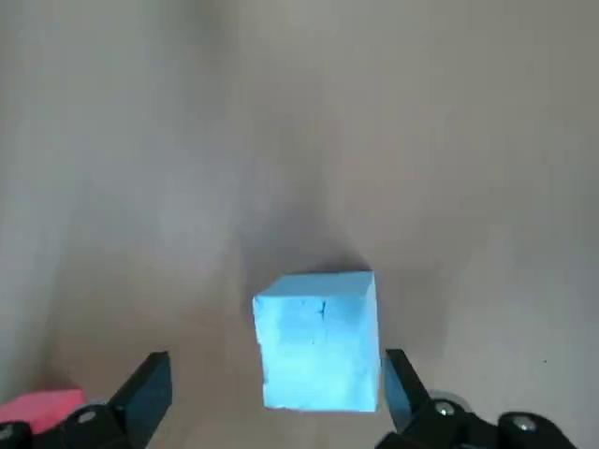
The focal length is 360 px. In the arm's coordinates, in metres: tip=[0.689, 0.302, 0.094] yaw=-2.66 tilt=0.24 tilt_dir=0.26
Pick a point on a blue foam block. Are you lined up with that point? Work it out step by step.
Blue foam block: pixel (318, 341)
Going straight down, the gripper lands at: (297, 329)
Offset right in the image ≈ 0.011 m
Offset up in the image ≈ -0.006 m
Image right, in the arm's axes = (cos(yaw), sin(yaw)) = (cos(-2.66), sin(-2.66)) = (-0.886, -0.463)
Image up, in the arm's axes = (-sin(yaw), cos(yaw)) = (0.463, -0.886)
Move = offset right · image right + offset up · image up = 0.011 · (-0.886, -0.463) + (-0.006) · (0.463, -0.886) = (-0.013, 0.000) m
New position = tip + move = (0.689, 0.302) + (-0.013, 0.000) = (0.676, 0.302) m
Distance to move = √((-0.013)² + 0.000²) = 0.013 m
Lined up (within 0.02 m)? 0.013 < 0.02, so yes
